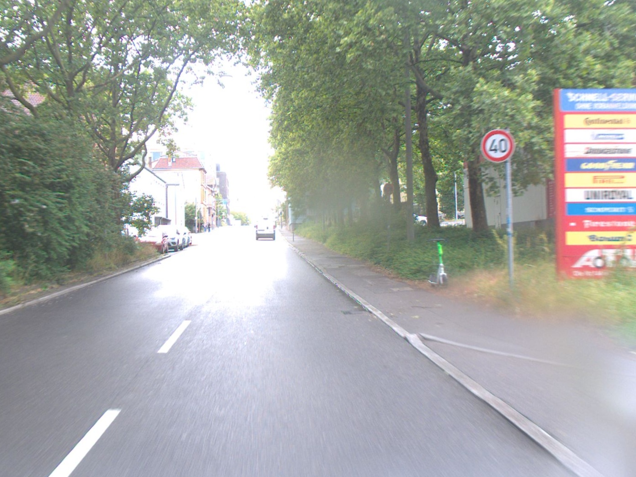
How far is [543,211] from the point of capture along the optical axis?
118 feet

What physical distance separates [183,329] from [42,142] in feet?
25.9

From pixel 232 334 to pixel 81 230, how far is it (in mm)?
9090

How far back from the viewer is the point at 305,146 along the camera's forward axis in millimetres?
35785

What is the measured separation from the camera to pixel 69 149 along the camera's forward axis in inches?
689

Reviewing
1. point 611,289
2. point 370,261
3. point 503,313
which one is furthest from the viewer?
point 370,261

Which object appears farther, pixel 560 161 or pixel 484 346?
pixel 560 161

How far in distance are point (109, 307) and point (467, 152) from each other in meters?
11.7

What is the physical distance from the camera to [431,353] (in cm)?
912

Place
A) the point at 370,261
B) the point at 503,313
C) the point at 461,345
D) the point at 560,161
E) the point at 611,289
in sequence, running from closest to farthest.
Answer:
1. the point at 461,345
2. the point at 611,289
3. the point at 503,313
4. the point at 560,161
5. the point at 370,261

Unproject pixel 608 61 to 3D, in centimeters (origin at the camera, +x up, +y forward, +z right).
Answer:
(508, 2250, 870)

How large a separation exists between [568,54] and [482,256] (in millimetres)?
5260

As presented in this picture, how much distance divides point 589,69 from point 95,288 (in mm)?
13300

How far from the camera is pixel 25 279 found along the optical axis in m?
16.0

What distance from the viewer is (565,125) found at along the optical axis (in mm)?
14085

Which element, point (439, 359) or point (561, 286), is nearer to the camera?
point (439, 359)

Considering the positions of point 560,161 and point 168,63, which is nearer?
point 560,161

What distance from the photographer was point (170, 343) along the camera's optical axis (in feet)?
32.0

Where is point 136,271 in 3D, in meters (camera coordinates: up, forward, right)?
(-1.08, 25.02, -6.20)

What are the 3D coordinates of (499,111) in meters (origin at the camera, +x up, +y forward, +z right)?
(2.80, 17.27, 4.21)

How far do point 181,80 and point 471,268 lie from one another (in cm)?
2217

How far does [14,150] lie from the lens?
16644mm

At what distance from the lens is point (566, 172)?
14.1m
